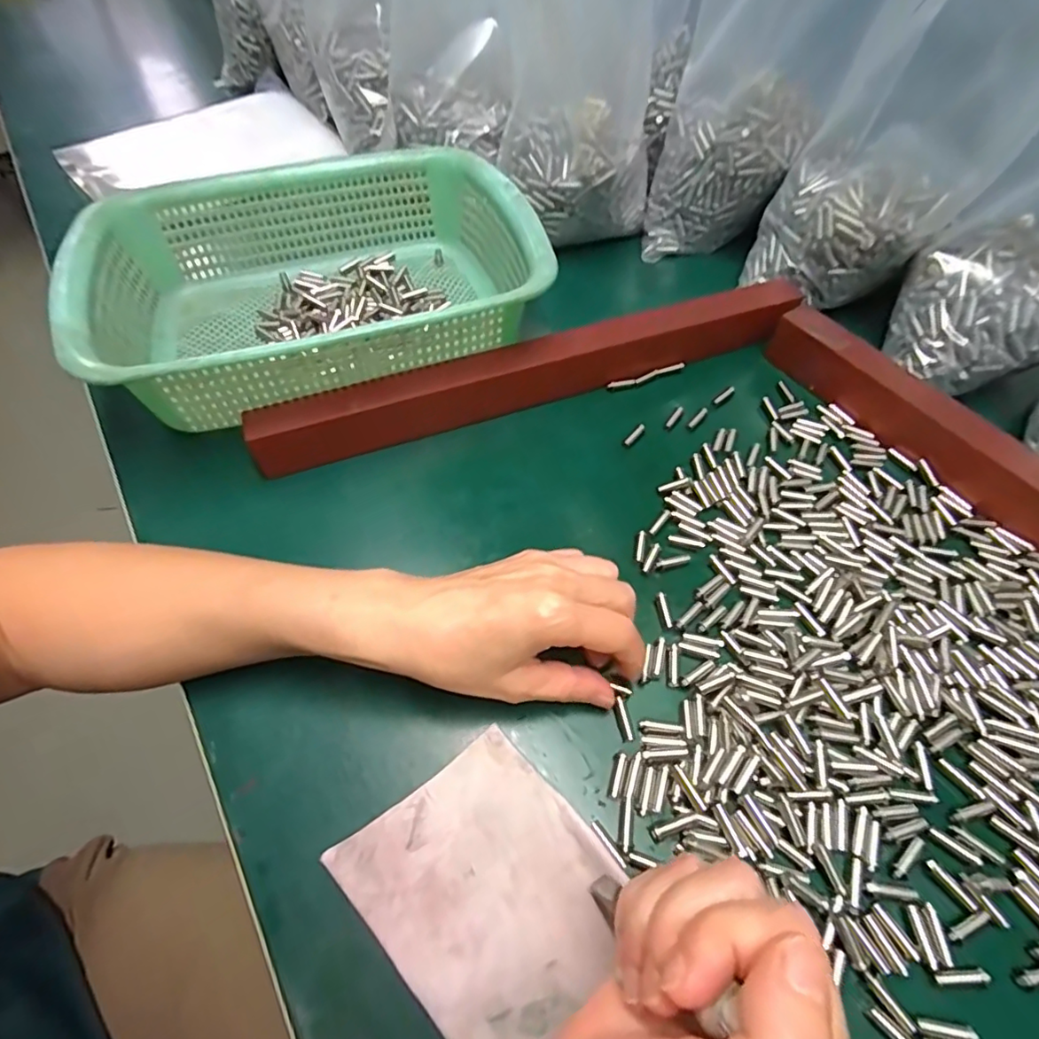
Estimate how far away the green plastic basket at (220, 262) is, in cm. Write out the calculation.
Endpoints: (51, 335), (552, 246)
Physical size ≈ 36.5 cm
Apparent size = √((552 − 51)² + (335 − 246)²) = 509 px
Focal length ≈ 560 px
Depth = focal length × physical size ÷ apparent size = 560 × 36.5 ÷ 509 = 40.2 cm
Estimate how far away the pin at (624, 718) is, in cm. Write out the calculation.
Endpoints: (617, 696), (629, 742)
Physical size ≈ 2.3 cm
Apparent size = √((629 − 617)² + (742 − 696)²) = 48 px
Depth = focal length × physical size ÷ apparent size = 560 × 2.3 ÷ 48 = 26.8 cm
